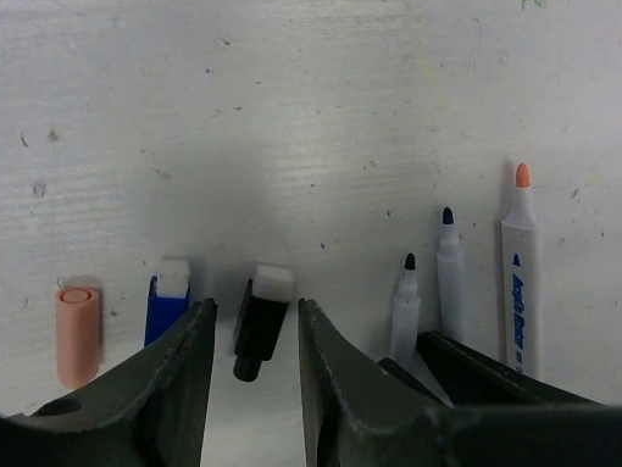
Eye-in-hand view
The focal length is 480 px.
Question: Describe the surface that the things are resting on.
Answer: They rest on a pale, greyish-white surface with a few dark specks and scuffs.

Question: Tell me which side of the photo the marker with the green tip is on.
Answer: No green tip; the right-hand marker's is orange.

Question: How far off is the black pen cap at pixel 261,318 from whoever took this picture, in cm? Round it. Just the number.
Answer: 15

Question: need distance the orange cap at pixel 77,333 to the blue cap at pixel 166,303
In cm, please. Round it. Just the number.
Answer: 3

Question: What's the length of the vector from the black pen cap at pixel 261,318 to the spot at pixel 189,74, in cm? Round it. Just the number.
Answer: 8

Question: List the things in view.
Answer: There are three uncapped white markers, an orange cap, a blue piece and a black piece each with a white end, and the dark gripper fingers.

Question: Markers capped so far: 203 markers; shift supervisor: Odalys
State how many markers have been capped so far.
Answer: So far, 203 markers have been capped.

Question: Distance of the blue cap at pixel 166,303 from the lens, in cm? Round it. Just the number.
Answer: 14

